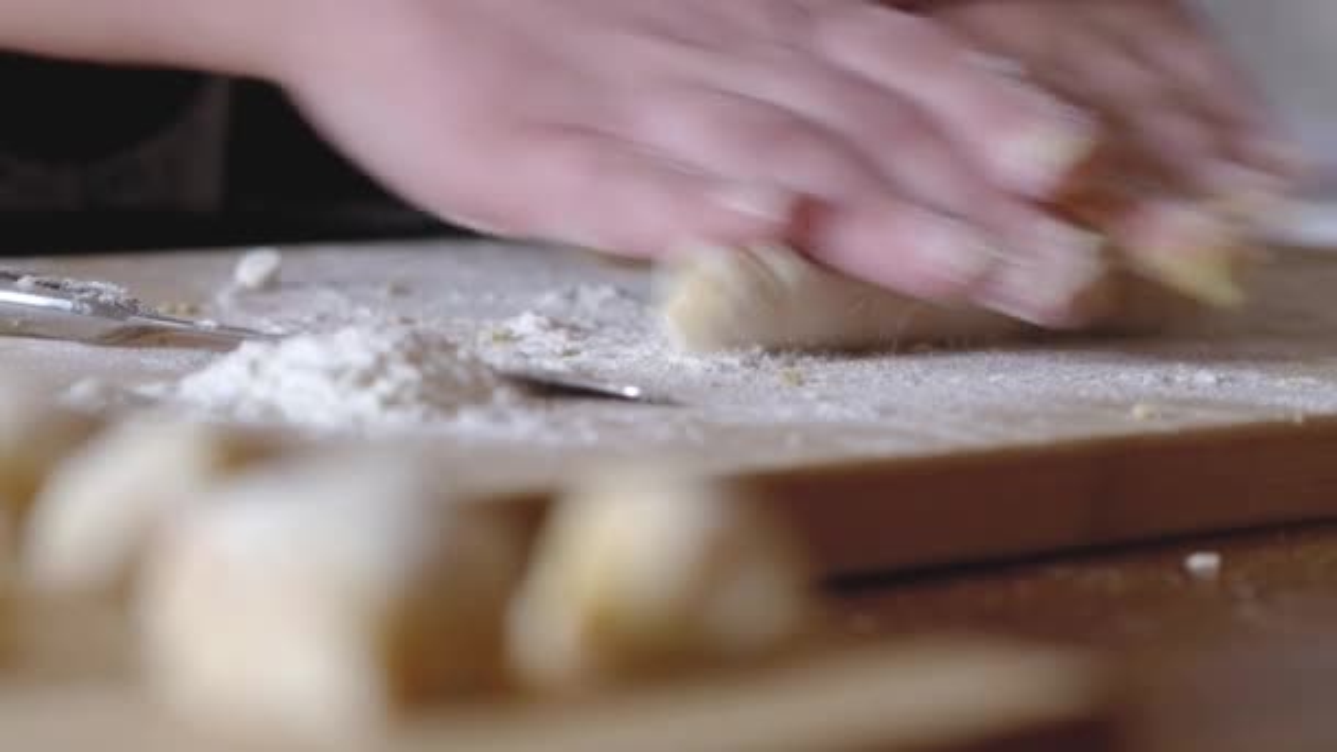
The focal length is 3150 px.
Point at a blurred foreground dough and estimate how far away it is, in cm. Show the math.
Position in the image: (328, 596)
Edge pixels: (144, 632), (522, 561)
Size in the image = sqrt((522 - 144)^2 + (632 - 561)^2) = 385 px
Actual size ≈ 5.1 cm
Depth = focal length * actual size / size in the image = 3150 * 5.1 / 385 = 41.7 cm
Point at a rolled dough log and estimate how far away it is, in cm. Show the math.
Position in the image: (854, 308)
Edge pixels: (660, 300), (1192, 313)
Size in the image = sqrt((1192 - 660)^2 + (313 - 300)^2) = 532 px
Actual size ≈ 10.9 cm
Depth = focal length * actual size / size in the image = 3150 * 10.9 / 532 = 64.5 cm
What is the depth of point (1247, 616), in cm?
50.3
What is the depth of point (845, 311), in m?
0.65
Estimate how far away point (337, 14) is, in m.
0.72
